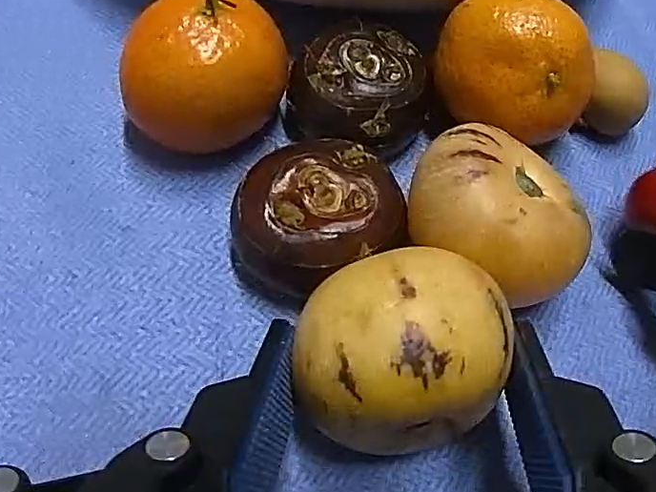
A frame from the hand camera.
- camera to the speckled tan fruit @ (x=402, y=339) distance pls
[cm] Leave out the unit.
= 9.2
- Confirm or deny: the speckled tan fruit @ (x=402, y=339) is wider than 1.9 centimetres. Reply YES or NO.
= YES
